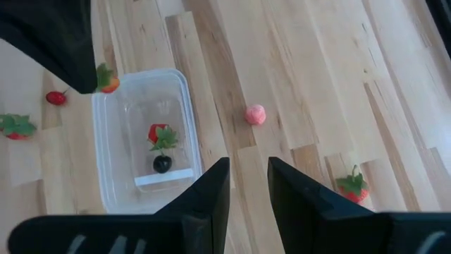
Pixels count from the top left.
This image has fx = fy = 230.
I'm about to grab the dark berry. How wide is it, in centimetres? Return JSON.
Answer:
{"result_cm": 2.5}
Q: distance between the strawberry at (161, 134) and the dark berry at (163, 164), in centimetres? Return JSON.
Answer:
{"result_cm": 4.1}
